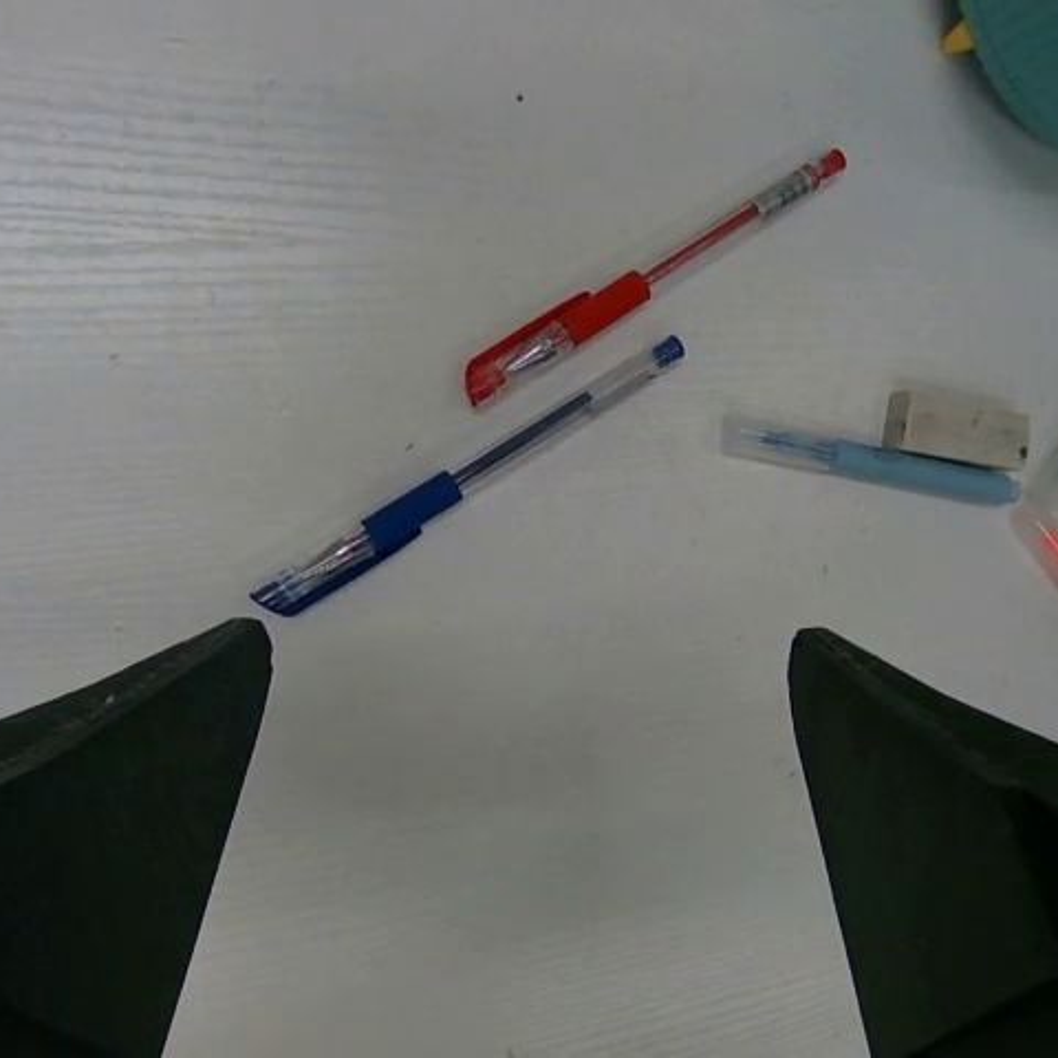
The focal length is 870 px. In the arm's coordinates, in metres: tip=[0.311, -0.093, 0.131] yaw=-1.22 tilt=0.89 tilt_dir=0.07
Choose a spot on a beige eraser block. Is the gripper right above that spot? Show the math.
Beige eraser block: pixel (957, 422)
Spot straight below the gripper: (414, 583)
Offset right in the image ~ 0.184 m
Offset up in the image ~ 0.053 m
Image right, in the arm's axes = (cos(yaw), sin(yaw)) = (cos(-1.22), sin(-1.22)) = (0.344, -0.939)
Image up, in the arm's axes = (-sin(yaw), cos(yaw)) = (0.939, 0.344)
Move = offset right * image right + offset up * image up = 0.184 * (0.344, -0.939) + 0.053 * (0.939, 0.344) = (0.113, -0.155) m
New position = tip + move = (0.311, -0.093) + (0.113, -0.155) = (0.424, -0.248) m
Distance to move = sqrt(0.113**2 + (-0.155)**2) = 0.192 m
Lined up (within 0.02 m)? 0.192 >= 0.02, so no
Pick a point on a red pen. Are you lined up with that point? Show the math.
Red pen: pixel (653, 276)
Spot straight below the gripper: (414, 583)
Offset right in the image ~ 0.072 m
Offset up in the image ~ 0.094 m
Image right, in the arm's axes = (cos(yaw), sin(yaw)) = (cos(-1.22), sin(-1.22)) = (0.344, -0.939)
Image up, in the arm's axes = (-sin(yaw), cos(yaw)) = (0.939, 0.344)
Move = offset right * image right + offset up * image up = 0.072 * (0.344, -0.939) + 0.094 * (0.939, 0.344) = (0.113, -0.035) m
New position = tip + move = (0.311, -0.093) + (0.113, -0.035) = (0.424, -0.128) m
Distance to move = sqrt(0.113**2 + (-0.035)**2) = 0.118 m
Lined up (within 0.02 m)? 0.118 >= 0.02, so no
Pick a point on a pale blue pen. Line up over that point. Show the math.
Pale blue pen: pixel (873, 463)
Spot straight below the gripper: (414, 583)
Offset right in the image ~ 0.152 m
Offset up in the image ~ 0.038 m
Image right, in the arm's axes = (cos(yaw), sin(yaw)) = (cos(-1.22), sin(-1.22)) = (0.344, -0.939)
Image up, in the arm's axes = (-sin(yaw), cos(yaw)) = (0.939, 0.344)
Move = offset right * image right + offset up * image up = 0.152 * (0.344, -0.939) + 0.038 * (0.939, 0.344) = (0.088, -0.130) m
New position = tip + move = (0.311, -0.093) + (0.088, -0.130) = (0.399, -0.223) m
Distance to move = sqrt(0.088**2 + (-0.130)**2) = 0.157 m
Lined up before the move (within 0.02 m)? 0.157 >= 0.02, so no
